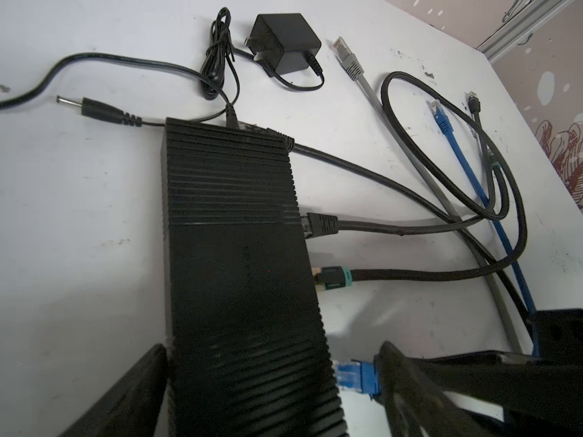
Give me the depth of the point at (363, 326). Measure in m. A rough figure will do. Just the number. 0.16
So is the point at (200, 343) further from the camera than 0.2 m, would you say? Return a boolean. False
Distance of the point at (40, 353) from camera < 0.04 m? Return a boolean. False
Tell me the distance between the camera and the point at (444, 387). Measure in m. A rough figure will do. Just the number. 0.12
